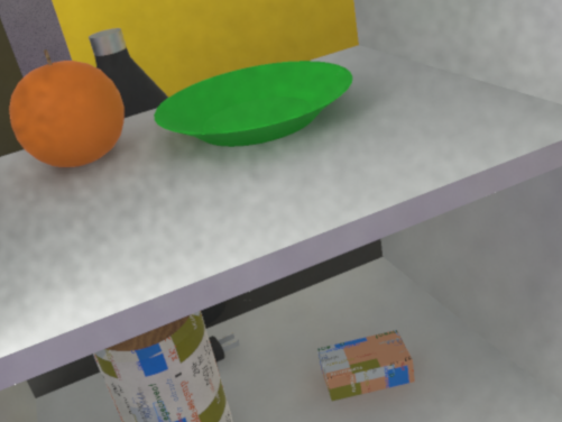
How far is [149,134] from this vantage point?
0.472m

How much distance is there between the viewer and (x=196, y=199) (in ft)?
1.172

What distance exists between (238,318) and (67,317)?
37.6 centimetres

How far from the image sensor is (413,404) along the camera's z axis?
50.3 centimetres

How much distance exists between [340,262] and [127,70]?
1.076ft

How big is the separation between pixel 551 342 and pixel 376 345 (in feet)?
0.447

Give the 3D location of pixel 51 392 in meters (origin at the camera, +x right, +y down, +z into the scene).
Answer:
(-0.232, 0.183, 0.612)

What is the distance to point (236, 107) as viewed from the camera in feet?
1.566

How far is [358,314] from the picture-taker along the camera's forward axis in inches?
24.15

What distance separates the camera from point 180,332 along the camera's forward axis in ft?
1.414

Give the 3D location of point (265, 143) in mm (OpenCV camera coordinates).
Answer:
(-11, -45, 414)

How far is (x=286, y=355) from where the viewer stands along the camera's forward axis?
57.9 cm

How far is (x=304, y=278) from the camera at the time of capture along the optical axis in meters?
0.710

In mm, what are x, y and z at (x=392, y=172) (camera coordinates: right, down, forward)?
(61, -21, 343)

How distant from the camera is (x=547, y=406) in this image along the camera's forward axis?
0.480 meters
